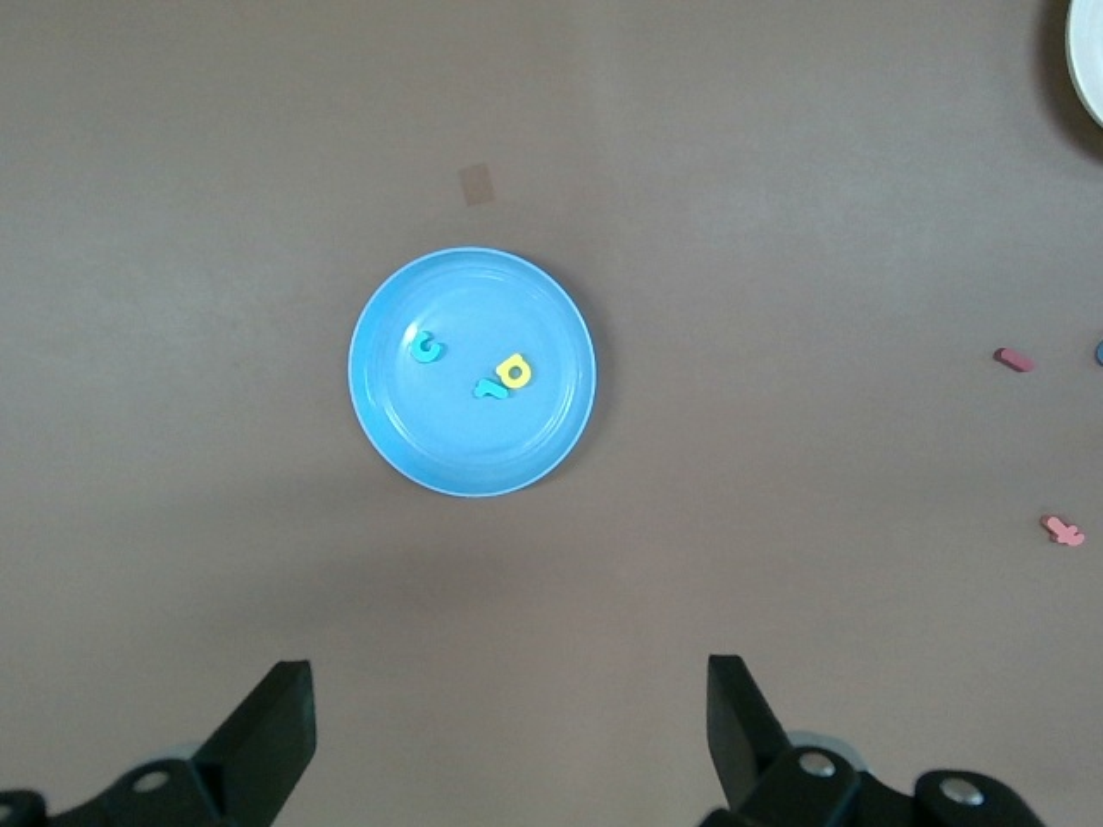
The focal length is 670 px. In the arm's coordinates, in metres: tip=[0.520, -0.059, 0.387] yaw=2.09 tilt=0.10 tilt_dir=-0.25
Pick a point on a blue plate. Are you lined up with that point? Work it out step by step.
Blue plate: pixel (469, 429)
Where the gripper would land: (576, 424)
Error right in the picture: about -0.089 m
Error up in the picture: about -0.006 m
Picture right, in the arm's axes = (cos(yaw), sin(yaw)) = (cos(2.09), sin(2.09)) = (-0.496, 0.868)
Picture up, in the arm's axes = (-sin(yaw), cos(yaw)) = (-0.868, -0.496)
Move = error right * picture right + error up * picture up = -0.089 * (-0.496, 0.868) + (-0.006) * (-0.868, -0.496) = (0.049, -0.074) m
New position = tip + move = (0.520, -0.059) + (0.049, -0.074) = (0.569, -0.133) m
Length of the move = sqrt(0.049^2 + (-0.074)^2) = 0.089 m
Lined up (within 0.02 m)? 0.089 >= 0.02, so no
